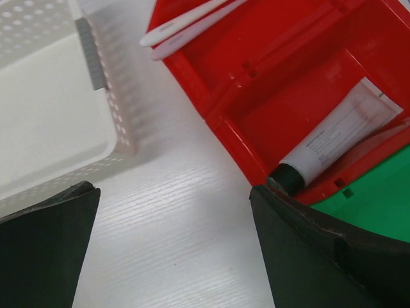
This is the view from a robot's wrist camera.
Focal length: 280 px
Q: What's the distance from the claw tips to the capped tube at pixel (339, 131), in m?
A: Roughly 0.186 metres.
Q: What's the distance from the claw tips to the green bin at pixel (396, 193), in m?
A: Roughly 0.252 metres.
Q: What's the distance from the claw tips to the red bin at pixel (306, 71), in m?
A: Roughly 0.225 metres.
